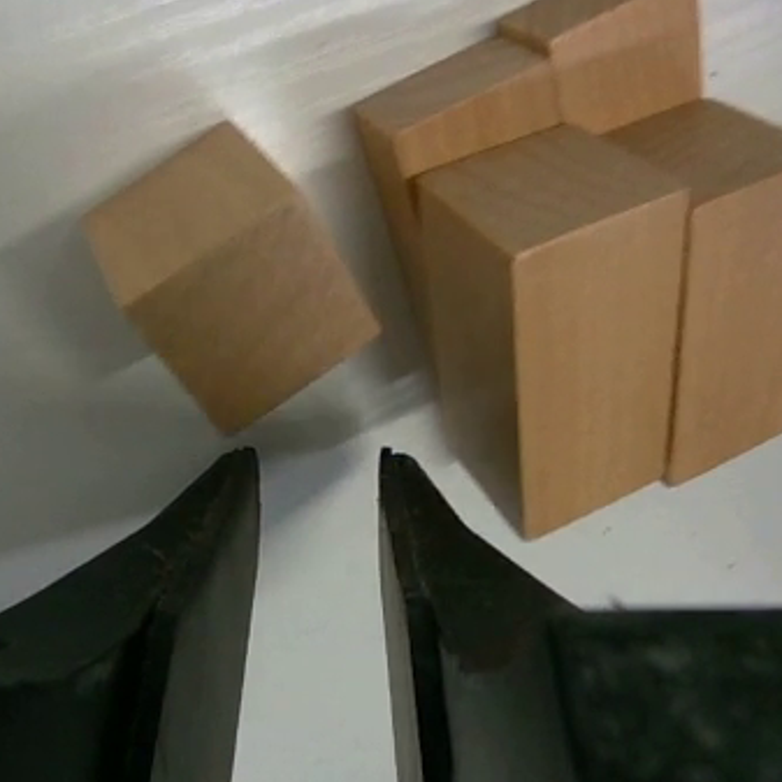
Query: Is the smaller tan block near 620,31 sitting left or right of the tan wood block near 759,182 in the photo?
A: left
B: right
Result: A
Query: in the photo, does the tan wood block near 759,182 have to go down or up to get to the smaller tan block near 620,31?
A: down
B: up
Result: B
